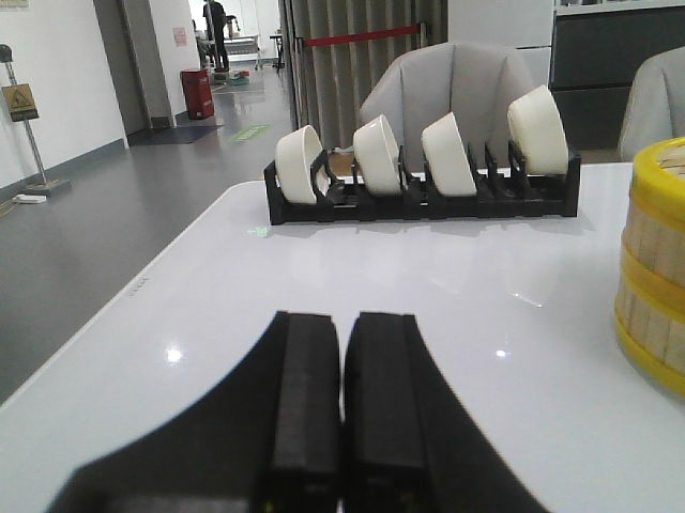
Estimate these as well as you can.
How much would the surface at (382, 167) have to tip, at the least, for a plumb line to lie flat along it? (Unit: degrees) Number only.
3
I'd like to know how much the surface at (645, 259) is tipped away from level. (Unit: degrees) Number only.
85
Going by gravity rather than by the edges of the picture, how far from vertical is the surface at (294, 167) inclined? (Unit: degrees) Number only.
12
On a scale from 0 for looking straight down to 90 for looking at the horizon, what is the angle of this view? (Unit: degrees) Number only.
65
